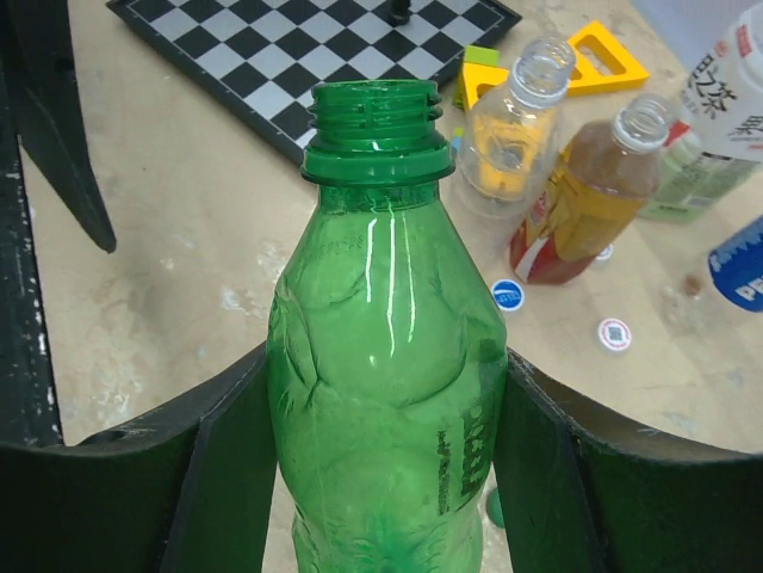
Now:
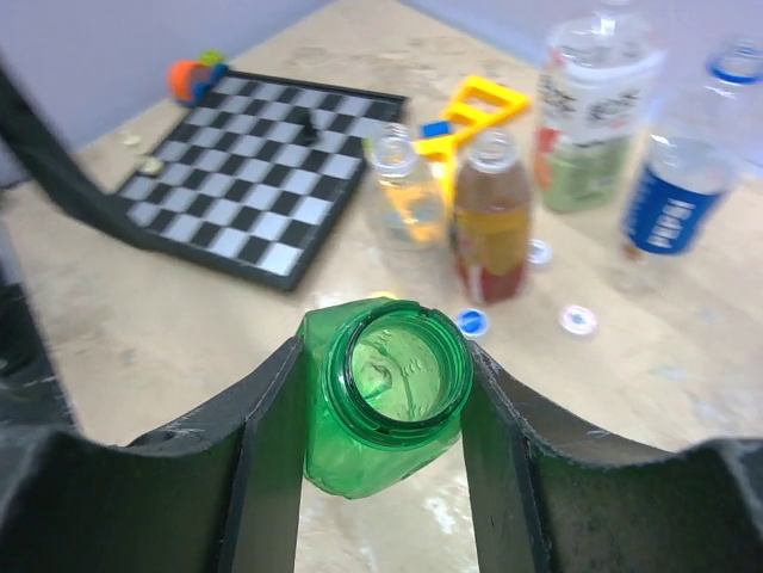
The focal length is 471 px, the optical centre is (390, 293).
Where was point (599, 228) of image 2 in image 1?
[667, 247]
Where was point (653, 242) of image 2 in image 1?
[741, 293]
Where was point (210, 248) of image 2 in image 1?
[244, 98]
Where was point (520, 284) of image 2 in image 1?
[573, 275]
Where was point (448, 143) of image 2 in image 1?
hidden
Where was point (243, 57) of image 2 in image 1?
out of view
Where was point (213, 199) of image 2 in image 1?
[265, 43]
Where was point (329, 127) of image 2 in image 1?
[420, 11]
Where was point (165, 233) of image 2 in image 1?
[199, 60]
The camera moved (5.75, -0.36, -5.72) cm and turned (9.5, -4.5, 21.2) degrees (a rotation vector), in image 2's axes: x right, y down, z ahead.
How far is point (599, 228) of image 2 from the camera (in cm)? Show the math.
Match in image 1: (667, 247)
Lens distortion: small
Corrected for the turn = (667, 247) rotated by (-9.5, 4.5, -21.2) degrees = (689, 216)
Parallax in x = 689 - 599 = 90 px
Pixels from centre = 689 - 390 = 299 px
Depth = (focal length × move right - pixels from centre × move ahead) / parallax = (471 × 5.75 - 299 × (-5.72)) / 90 = (2708.25 - (-1710.28)) / 90 = 4418.53 / 90 = 49.1 cm
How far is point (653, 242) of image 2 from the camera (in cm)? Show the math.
Match in image 1: (741, 293)
Lens distortion: small
Corrected for the turn = (741, 293) rotated by (-9.5, 4.5, -21.2) degrees = (787, 230)
Parallax in x = 787 - 653 = 134 px
Pixels from centre = 787 - 390 = 397 px
Depth = (focal length × move right - pixels from centre × move ahead) / parallax = (471 × 5.75 - 397 × (-5.72)) / 134 = (2708.25 - (-2270.84)) / 134 = 4979.09 / 134 = 37.2 cm
